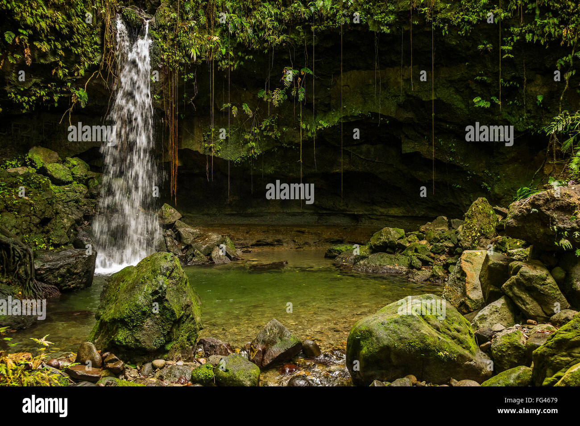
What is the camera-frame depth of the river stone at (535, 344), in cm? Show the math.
Edge pixels: (548, 332), (526, 365)
Actual size across the view ≈ 38.1 cm
Size in pixels = √((548 − 526)² + (365 − 332)²) = 40 px
Focal length ≈ 330 px
Depth = focal length × actual size / size in pixels = 330 × 38.1 / 40 = 314.3 cm
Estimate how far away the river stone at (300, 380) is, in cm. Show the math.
Edge pixels: (287, 384), (312, 384)
Actual size across the view ≈ 29.5 cm
Size in pixels = 312 − 287 = 25 px
Depth = focal length × actual size / size in pixels = 330 × 29.5 / 25 = 389.4 cm
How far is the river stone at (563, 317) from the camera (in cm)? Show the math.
Edge pixels: (552, 324), (574, 310)
Actual size across the view ≈ 30.2 cm
Size in pixels = √((574 − 552)² + (324 − 310)²) = 26 px
Depth = focal length × actual size / size in pixels = 330 × 30.2 / 26 = 383.3 cm
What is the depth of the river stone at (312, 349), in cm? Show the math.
Edge pixels: (302, 349), (320, 349)
Actual size across the view ≈ 25.0 cm
Size in pixels = 320 − 302 = 18 px
Depth = focal length × actual size / size in pixels = 330 × 25.0 / 18 = 458.3 cm
